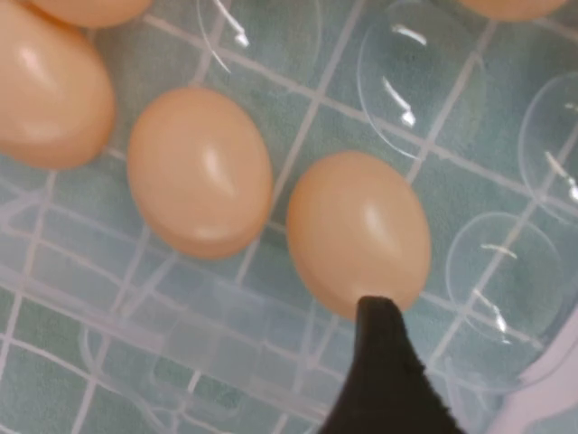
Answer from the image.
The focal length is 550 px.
Where along the depth axis is the surface at (247, 391), counting from the camera (metres)? The camera is 0.225 metres from the surface at (247, 391).
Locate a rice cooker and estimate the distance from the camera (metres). I can't see the rice cooker here.
What's the depth of the surface at (239, 89) in this frame (metres)? Approximately 0.185 metres.
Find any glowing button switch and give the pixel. I don't see the glowing button switch anywhere in the frame.
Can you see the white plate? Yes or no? No
Give a pixel on an egg, and its distance along the optical axis in metres. (361, 234), 0.165 metres
